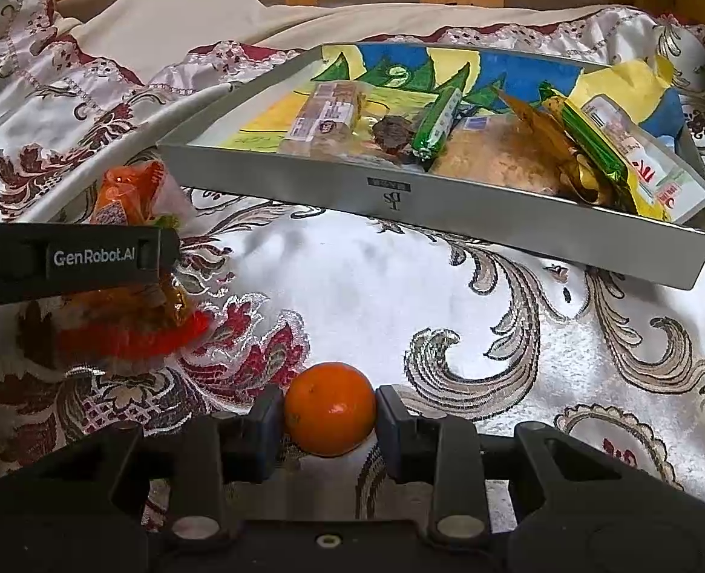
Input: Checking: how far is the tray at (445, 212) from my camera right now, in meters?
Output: It's about 0.223 meters away.
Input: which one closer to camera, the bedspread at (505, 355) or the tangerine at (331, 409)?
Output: Closer: the tangerine
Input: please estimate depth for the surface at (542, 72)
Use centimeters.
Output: 35.4 centimeters, roughly.
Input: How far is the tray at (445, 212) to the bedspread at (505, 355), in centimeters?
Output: Straight line: 8.0 centimeters.
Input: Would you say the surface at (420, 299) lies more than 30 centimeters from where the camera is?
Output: no
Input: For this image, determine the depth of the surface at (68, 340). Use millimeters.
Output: Roughly 183 millimeters from the viewpoint.
